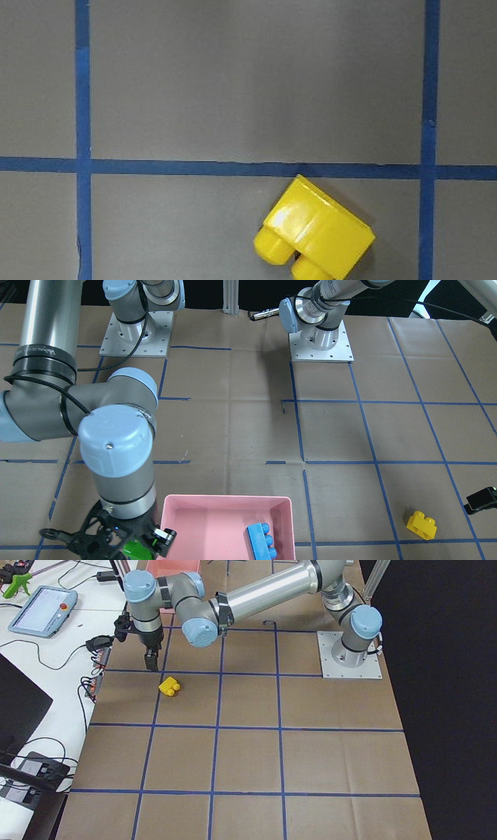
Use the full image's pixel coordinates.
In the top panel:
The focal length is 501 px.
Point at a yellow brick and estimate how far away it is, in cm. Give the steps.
Location: (314, 237)
Opposite edges: (271, 209), (351, 269)
Size in pixels = √((351 − 271)² + (269 − 209)²) = 100 px
Actual size ≈ 6.3 cm
Distance = focal length × actual size ÷ size in pixels = 501 × 6.3 ÷ 100 = 31.6 cm
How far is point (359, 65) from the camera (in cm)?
34.4
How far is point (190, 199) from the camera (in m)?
0.35
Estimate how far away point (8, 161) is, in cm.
35.4
